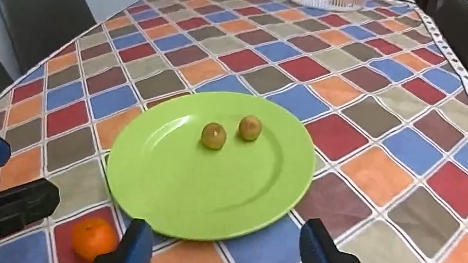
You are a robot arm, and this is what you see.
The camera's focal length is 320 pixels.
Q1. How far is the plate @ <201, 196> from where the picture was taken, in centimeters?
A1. Approx. 30.4cm.

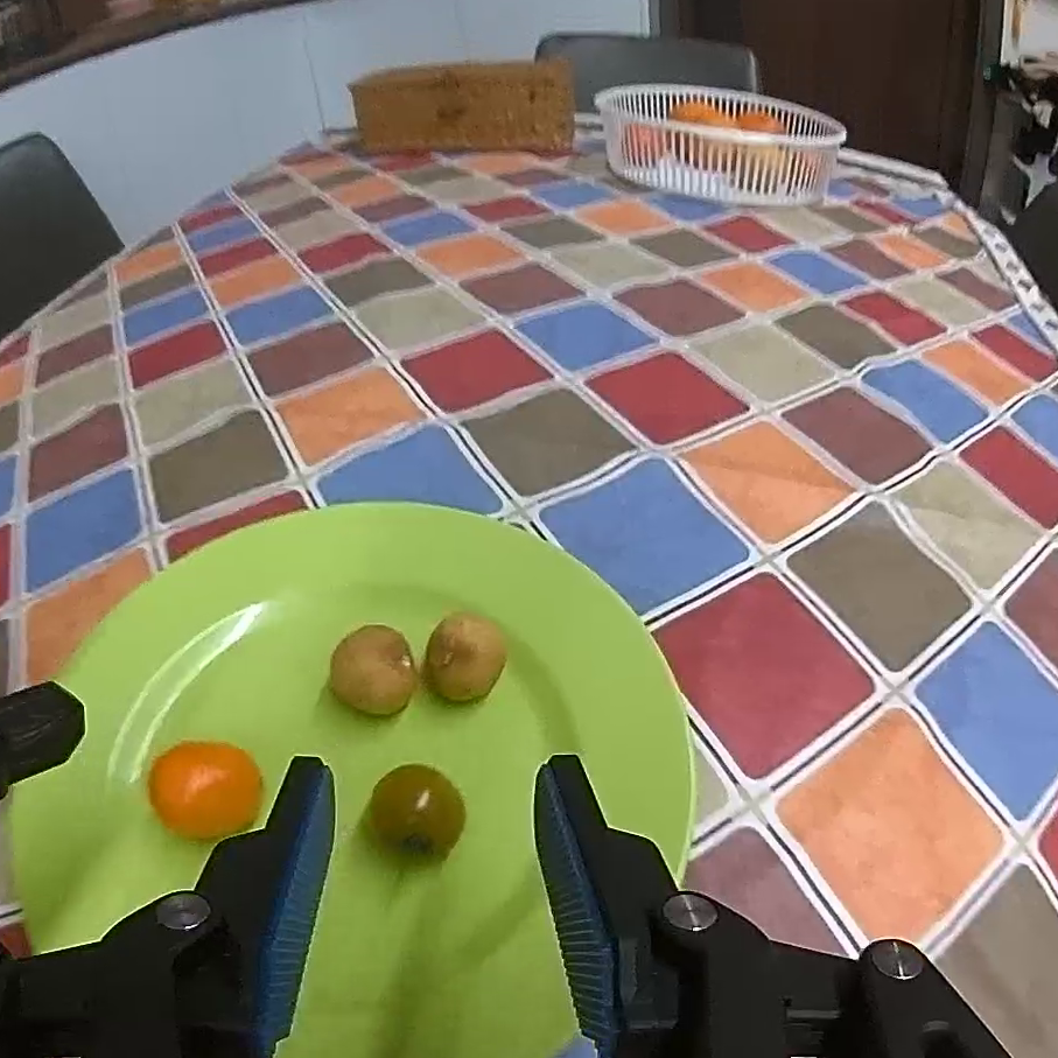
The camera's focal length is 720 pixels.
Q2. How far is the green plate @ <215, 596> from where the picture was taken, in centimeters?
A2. Approx. 26.6cm.

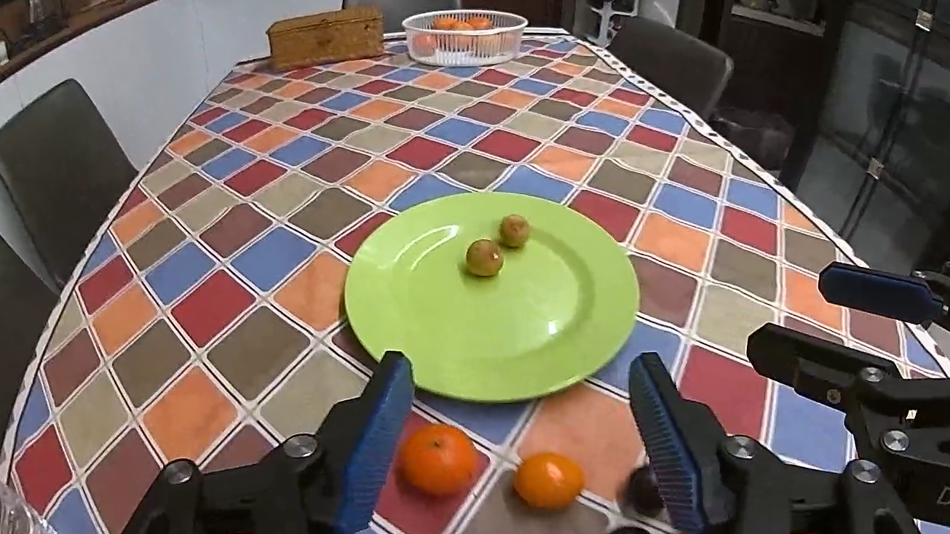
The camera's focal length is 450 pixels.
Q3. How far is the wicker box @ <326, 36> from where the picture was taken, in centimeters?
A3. Approx. 79.9cm.

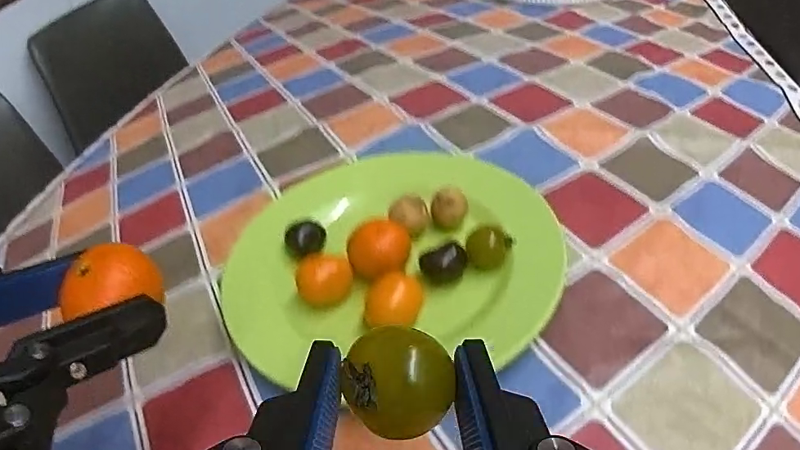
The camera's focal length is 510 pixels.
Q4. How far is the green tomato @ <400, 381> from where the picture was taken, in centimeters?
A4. Approx. 10.8cm.

